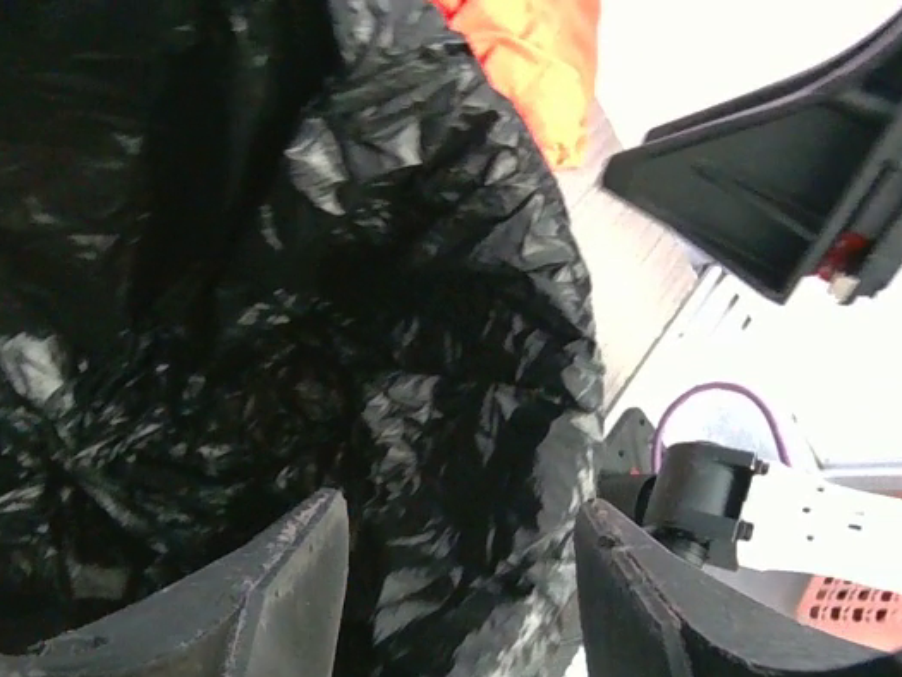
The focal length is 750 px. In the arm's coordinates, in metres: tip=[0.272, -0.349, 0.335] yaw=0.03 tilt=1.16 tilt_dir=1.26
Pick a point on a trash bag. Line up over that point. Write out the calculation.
Trash bag: at (164, 274)
Where the gripper would land: (152, 527)
Gap right in the image: about -0.014 m
Gap up in the image: about 0.102 m
Image right, in the arm's axes = (cos(yaw), sin(yaw)) = (cos(0.03), sin(0.03)) = (1.000, 0.030)
Image up, in the arm's axes = (-sin(yaw), cos(yaw)) = (-0.030, 1.000)
Move = gap right * image right + gap up * image up = -0.014 * (1.000, 0.030) + 0.102 * (-0.030, 1.000) = (-0.017, 0.102) m
New position = tip + move = (0.272, -0.349) + (-0.017, 0.102) = (0.255, -0.247) m
Length of the move = sqrt((-0.017)^2 + 0.102^2) = 0.103 m
Lined up before the move (within 0.02 m)? 0.103 >= 0.02, so no
